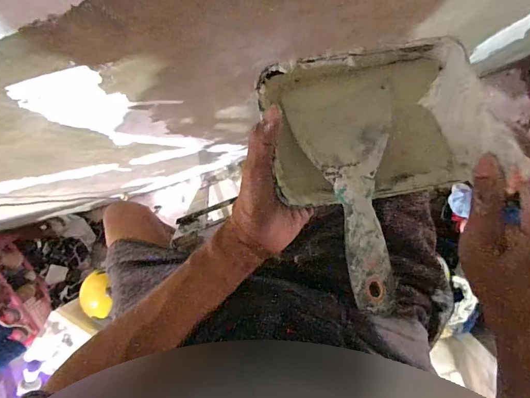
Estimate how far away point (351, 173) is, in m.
0.30
